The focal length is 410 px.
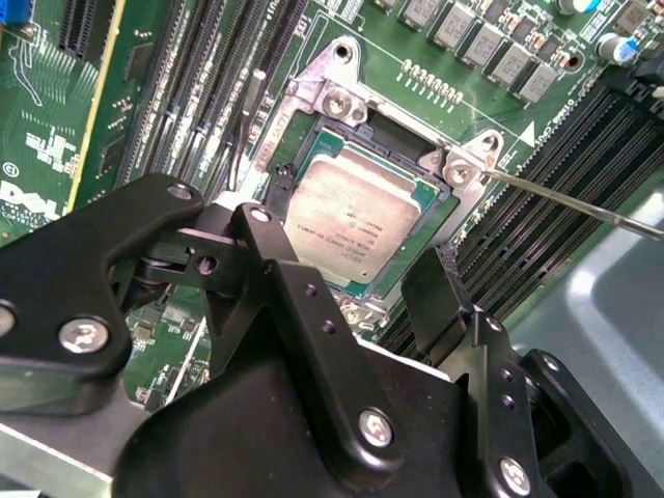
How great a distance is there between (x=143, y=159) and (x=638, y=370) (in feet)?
0.569

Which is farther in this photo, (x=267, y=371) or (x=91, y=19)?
(x=91, y=19)

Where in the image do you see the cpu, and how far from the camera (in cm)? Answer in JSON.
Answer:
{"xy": [352, 222], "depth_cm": 14.4}

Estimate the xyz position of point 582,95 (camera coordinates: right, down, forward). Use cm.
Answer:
(7.9, -4.7, 12.7)

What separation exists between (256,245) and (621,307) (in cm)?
13.1

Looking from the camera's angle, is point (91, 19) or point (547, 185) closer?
point (91, 19)

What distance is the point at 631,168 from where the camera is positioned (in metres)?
0.137

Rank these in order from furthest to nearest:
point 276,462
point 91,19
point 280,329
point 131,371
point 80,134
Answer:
point 131,371
point 80,134
point 91,19
point 280,329
point 276,462

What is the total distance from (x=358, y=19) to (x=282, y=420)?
107mm

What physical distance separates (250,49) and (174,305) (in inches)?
4.21

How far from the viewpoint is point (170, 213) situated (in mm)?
94

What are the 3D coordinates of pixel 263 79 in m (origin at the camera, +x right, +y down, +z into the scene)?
(-0.021, -0.051, 0.125)

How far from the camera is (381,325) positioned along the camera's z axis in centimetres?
17.3

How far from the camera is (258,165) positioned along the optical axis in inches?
5.46

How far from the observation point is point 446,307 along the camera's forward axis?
0.408 feet

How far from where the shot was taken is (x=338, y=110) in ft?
0.411

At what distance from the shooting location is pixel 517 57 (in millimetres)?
116

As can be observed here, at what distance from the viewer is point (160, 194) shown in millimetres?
98

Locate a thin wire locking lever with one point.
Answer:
(581,203)
